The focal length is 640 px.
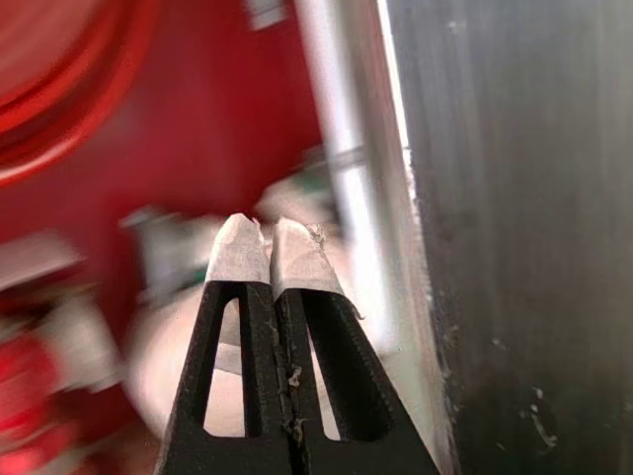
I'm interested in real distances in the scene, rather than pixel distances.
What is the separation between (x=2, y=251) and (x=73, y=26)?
0.825 feet

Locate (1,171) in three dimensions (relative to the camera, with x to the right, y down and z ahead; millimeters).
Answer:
(-277, -59, 536)

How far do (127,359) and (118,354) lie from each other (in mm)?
15

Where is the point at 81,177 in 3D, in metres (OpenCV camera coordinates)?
(-0.253, -0.066, 0.671)

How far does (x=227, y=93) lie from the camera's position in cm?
73.5

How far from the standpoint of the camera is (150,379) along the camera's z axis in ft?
2.09

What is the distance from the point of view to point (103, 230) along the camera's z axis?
69.3 cm

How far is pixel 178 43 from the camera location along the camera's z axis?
68.3 centimetres

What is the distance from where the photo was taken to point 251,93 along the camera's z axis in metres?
0.75

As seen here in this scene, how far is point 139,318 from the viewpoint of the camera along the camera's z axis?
716mm

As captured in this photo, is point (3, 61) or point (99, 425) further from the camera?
point (99, 425)

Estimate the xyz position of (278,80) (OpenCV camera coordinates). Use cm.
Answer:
(-4.6, -18.2, 76.3)

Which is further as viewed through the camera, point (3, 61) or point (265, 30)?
point (265, 30)

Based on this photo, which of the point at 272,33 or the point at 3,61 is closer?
the point at 3,61

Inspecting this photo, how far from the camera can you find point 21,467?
0.59 meters

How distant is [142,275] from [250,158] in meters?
0.19

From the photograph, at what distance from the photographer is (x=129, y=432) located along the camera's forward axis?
29.99 inches

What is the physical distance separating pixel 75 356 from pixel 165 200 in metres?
0.21

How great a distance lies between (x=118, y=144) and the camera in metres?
0.68

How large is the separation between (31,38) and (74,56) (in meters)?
0.04

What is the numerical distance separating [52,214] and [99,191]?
56mm
